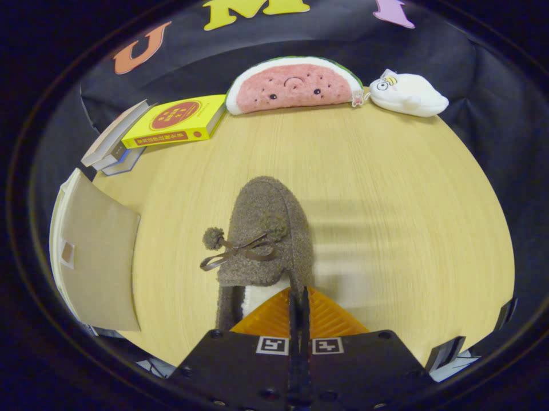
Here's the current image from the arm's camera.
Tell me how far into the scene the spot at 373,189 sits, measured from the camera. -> About 24.2 cm
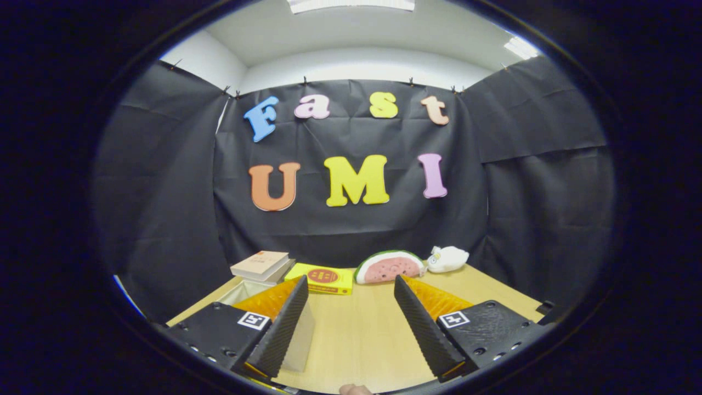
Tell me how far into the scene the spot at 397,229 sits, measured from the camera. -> About 98.7 cm
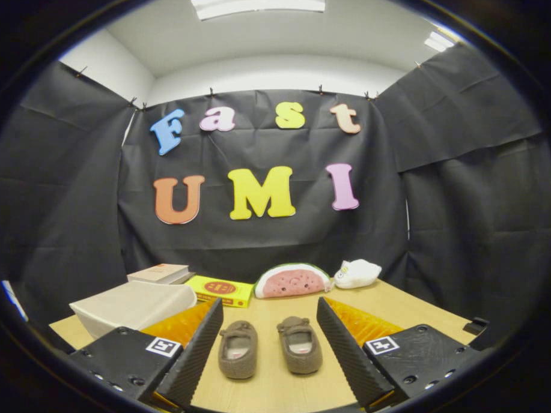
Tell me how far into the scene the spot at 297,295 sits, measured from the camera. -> About 70.0 cm
